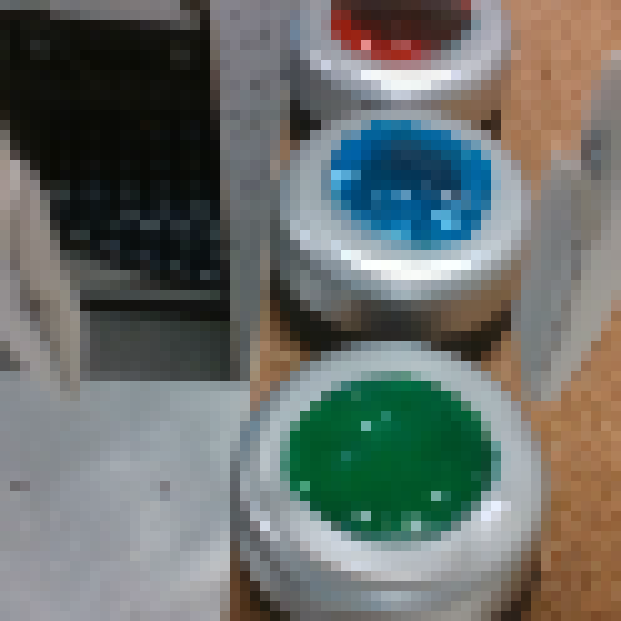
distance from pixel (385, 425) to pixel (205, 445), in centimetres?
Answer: 55.5 cm
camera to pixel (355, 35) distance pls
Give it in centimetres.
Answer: 31.2 cm
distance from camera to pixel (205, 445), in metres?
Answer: 0.764 m
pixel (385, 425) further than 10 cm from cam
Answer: yes
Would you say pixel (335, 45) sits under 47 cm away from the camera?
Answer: yes
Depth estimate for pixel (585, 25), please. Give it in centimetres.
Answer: 38.0 cm
